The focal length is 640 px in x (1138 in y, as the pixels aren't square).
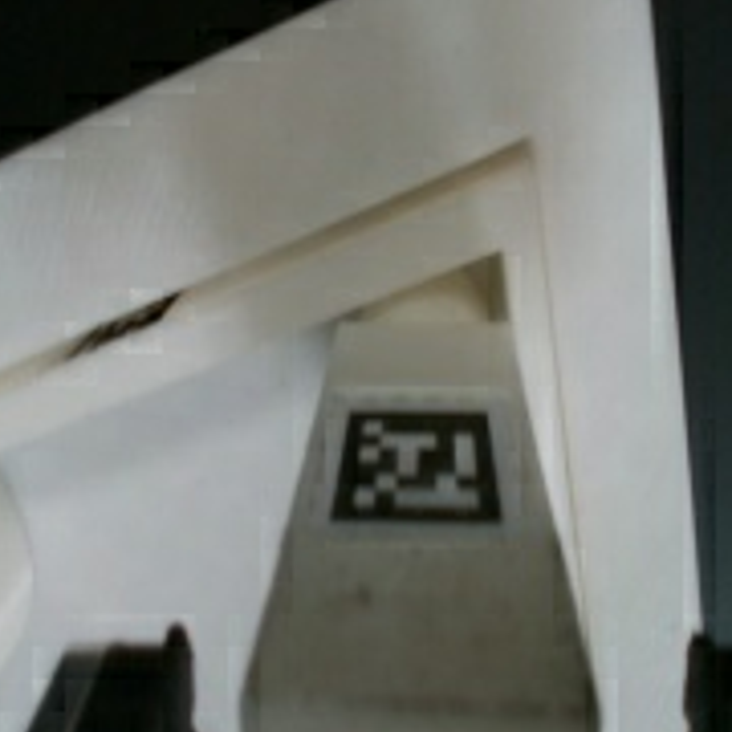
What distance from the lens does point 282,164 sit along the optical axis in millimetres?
112

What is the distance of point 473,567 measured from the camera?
0.223 feet

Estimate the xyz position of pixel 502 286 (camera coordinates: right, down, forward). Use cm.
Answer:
(2.4, -0.8, 11.4)

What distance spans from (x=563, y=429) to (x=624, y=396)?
0.036 ft

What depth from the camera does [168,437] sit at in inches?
5.97

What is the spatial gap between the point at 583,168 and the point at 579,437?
0.090 ft

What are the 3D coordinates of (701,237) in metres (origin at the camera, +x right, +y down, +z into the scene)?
(0.071, -0.015, 0.133)

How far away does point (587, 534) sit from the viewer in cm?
11.9

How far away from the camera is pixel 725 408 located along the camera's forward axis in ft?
0.457

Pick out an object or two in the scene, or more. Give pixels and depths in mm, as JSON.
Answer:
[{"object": "square tag", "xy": [424, 461], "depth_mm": 83}]

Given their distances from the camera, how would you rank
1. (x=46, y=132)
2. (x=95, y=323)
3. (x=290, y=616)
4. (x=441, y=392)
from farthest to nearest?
(x=46, y=132) → (x=95, y=323) → (x=441, y=392) → (x=290, y=616)

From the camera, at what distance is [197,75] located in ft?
0.365

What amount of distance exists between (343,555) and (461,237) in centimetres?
5.1

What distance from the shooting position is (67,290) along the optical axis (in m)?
0.121

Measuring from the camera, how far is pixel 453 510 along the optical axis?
7.5 centimetres

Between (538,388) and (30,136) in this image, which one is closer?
(538,388)

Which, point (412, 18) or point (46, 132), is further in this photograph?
point (46, 132)

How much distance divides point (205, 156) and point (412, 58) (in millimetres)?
37
